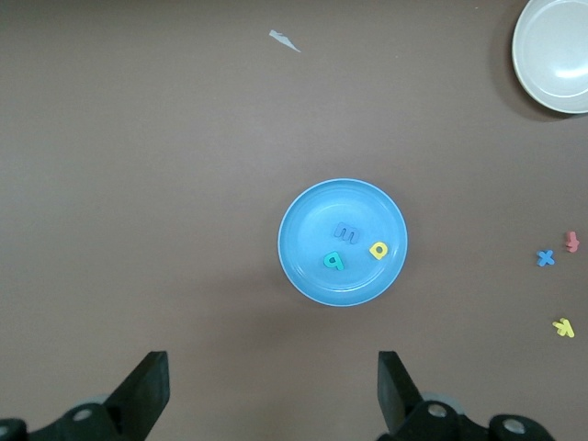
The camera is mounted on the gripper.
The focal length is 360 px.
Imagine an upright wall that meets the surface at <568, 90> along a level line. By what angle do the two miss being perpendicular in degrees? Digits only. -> 6
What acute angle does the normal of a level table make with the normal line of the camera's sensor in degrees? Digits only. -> 5
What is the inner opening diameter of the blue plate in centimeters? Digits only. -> 18.5
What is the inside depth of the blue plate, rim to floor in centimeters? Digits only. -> 2.0
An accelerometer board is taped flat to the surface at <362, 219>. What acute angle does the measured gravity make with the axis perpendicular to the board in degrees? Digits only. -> 2
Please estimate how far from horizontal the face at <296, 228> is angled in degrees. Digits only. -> 22
